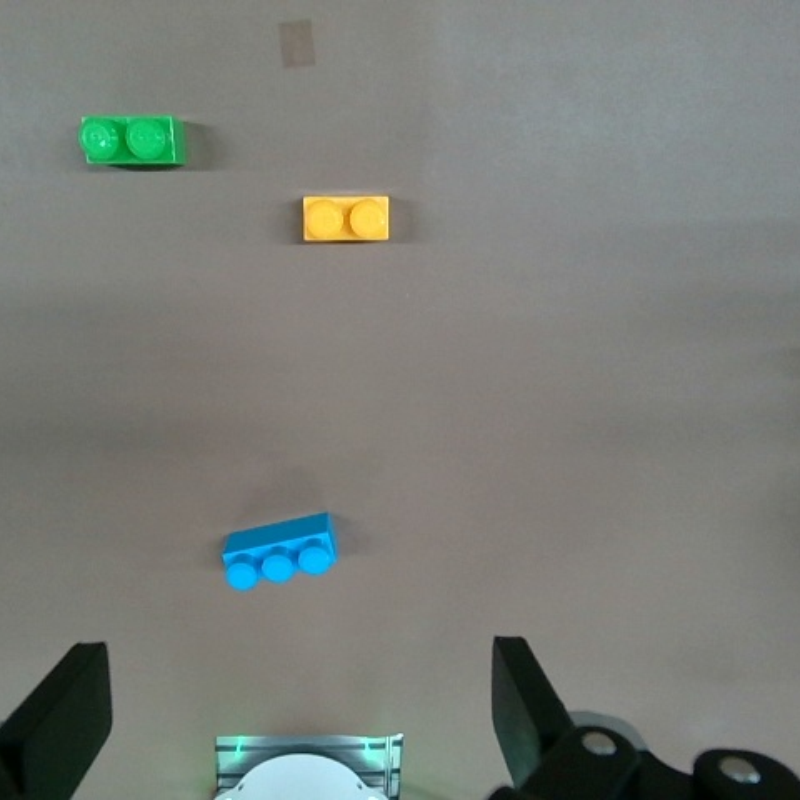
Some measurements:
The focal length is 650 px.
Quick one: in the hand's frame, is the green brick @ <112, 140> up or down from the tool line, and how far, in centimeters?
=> up by 21.9cm
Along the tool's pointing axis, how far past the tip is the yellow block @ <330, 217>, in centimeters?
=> 31.1cm
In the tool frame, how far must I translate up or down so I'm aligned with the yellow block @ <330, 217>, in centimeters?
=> up by 17.1cm
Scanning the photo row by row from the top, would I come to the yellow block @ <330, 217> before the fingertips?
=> yep
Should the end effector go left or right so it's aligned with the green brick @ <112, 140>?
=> left
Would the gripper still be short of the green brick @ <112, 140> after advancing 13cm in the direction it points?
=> yep
